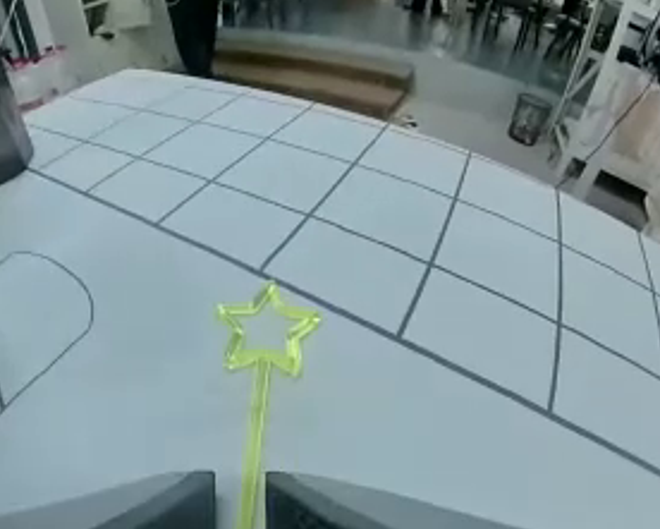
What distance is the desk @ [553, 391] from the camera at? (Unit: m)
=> 0.141 m.
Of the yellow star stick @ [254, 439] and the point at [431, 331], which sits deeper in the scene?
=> The point at [431, 331] is more distant.
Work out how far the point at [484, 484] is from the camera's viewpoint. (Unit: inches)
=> That's 4.4 in.
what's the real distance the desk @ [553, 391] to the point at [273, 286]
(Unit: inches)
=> roughly 5.0 in
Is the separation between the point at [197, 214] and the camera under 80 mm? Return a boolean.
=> false
